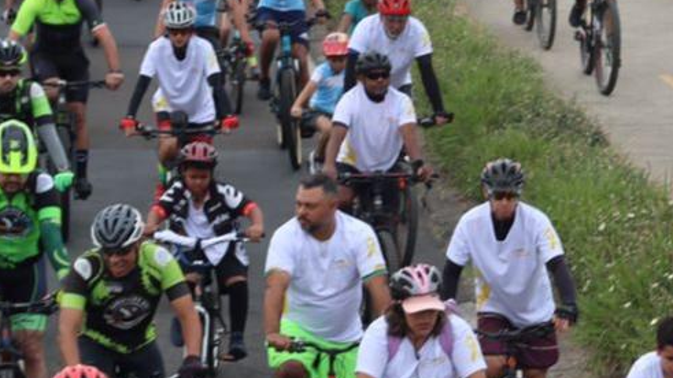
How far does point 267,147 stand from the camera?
2078 centimetres

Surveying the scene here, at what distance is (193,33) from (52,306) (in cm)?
650

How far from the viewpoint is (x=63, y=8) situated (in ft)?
60.8

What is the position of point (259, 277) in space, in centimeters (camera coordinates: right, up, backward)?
(-58, -67, -1743)

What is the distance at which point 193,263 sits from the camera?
1428cm

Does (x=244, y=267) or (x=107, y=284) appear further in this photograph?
(x=244, y=267)

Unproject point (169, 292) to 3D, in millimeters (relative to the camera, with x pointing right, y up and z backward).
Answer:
(-856, -531, -11771)

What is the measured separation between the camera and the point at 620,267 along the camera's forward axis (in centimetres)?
1504

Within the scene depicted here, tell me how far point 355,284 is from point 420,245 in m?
5.26

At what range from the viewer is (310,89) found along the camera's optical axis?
683 inches

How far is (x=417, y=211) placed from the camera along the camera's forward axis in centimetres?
1629

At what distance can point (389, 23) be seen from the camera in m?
16.8

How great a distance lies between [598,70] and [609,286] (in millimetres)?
6934

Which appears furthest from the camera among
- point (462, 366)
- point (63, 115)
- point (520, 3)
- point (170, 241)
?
point (520, 3)

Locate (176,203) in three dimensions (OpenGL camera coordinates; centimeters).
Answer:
(-100, -9, -1433)

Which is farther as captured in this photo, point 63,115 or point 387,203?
point 63,115

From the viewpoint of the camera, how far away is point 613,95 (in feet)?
70.2

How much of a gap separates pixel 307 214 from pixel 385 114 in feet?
10.4

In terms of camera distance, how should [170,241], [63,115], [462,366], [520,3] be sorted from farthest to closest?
[520,3]
[63,115]
[170,241]
[462,366]

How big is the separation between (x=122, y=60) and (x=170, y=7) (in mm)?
5805

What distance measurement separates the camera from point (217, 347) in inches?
576

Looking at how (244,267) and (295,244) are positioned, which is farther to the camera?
(244,267)

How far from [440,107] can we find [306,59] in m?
3.86
